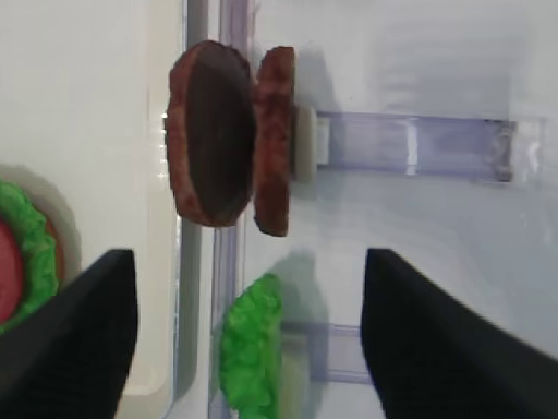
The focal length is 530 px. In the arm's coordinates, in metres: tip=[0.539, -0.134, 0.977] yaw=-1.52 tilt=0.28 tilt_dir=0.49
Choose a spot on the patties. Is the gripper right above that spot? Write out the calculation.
Patties: at (227, 138)
Going straight down, the gripper lands at: (277, 203)
Offset right in the picture ≈ -0.027 m
Offset up in the picture ≈ 0.024 m
Picture right, in the arm's axes = (cos(yaw), sin(yaw)) = (cos(-1.52), sin(-1.52)) = (0.051, -0.999)
Picture up, in the arm's axes = (-sin(yaw), cos(yaw)) = (0.999, 0.051)
Move = offset right · picture right + offset up · picture up = -0.027 · (0.051, -0.999) + 0.024 · (0.999, 0.051) = (0.023, 0.028) m
Target = tip + move = (0.539, -0.134) + (0.023, 0.028) = (0.562, -0.106) m
Distance to move = √(0.023² + 0.028²) = 0.036 m
Lined up (within 0.02 m)? 0.036 ≥ 0.02, so no
